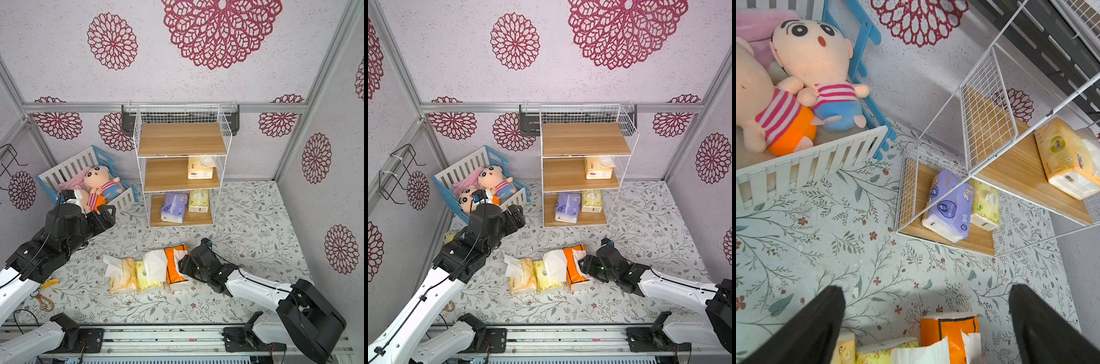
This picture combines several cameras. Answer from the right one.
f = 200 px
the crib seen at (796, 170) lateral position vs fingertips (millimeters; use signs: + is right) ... -216
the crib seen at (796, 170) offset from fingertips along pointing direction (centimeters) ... 24
